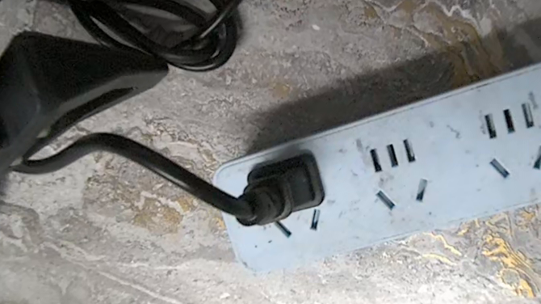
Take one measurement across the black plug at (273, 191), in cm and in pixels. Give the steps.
Real size ≈ 2.9 cm
Edges: (244, 201), (319, 177)
Size in the image = √((319 - 244)² + (201 - 177)²) = 79 px
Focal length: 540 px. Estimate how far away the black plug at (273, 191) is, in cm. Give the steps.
Depth = focal length × real size / size in the image = 540 × 2.9 / 79 = 19.8 cm
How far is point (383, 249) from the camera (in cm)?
23.4
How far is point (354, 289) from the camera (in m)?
0.24
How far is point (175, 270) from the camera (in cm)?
25.5
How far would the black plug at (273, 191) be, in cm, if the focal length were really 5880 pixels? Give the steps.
Depth = focal length × real size / size in the image = 5880 × 2.9 / 79 = 215.8 cm
